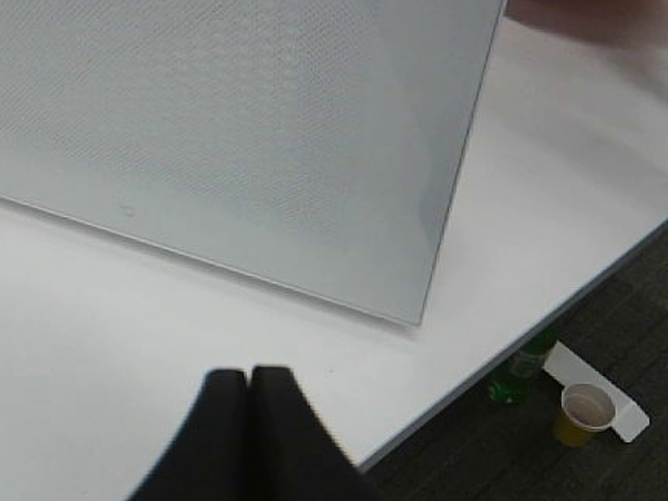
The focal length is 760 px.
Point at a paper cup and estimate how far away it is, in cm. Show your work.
Pixel: (585, 415)
Endpoints: (577, 445), (593, 385)
Size in pixels = √((593 - 577)² + (445 - 385)²) = 62 px
Actual size ≈ 9.3 cm
Depth = focal length × actual size / size in pixels = 760 × 9.3 / 62 = 114.0 cm
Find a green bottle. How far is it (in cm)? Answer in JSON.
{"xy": [511, 381], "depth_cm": 118.5}
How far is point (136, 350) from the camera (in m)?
0.42
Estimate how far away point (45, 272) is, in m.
0.46
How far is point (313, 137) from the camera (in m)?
0.33
